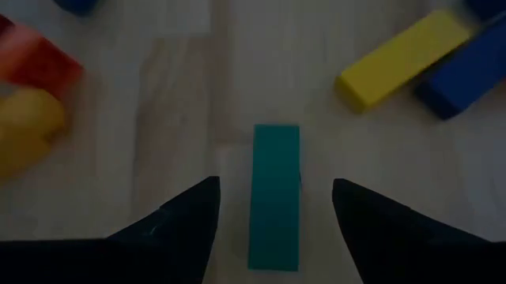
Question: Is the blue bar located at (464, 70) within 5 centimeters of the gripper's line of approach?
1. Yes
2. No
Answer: 2

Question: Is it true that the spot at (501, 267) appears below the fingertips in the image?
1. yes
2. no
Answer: 1

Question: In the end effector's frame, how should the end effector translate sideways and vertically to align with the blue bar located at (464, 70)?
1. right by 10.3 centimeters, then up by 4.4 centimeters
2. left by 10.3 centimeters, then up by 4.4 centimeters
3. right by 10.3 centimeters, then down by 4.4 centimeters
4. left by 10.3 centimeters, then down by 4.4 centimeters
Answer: 1

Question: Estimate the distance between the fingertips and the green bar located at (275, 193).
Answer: 1.5 centimeters

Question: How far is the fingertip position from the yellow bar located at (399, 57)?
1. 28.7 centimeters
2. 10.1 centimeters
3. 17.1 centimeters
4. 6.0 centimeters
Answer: 2

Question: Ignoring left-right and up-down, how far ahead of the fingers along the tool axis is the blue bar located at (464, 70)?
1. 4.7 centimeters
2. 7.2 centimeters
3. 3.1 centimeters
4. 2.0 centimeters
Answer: 1

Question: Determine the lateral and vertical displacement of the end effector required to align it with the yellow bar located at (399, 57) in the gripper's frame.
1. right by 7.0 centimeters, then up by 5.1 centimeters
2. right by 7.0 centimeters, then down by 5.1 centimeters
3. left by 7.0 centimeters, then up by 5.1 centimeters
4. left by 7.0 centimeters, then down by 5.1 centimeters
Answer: 1

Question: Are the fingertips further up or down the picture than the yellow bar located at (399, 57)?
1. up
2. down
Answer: 2

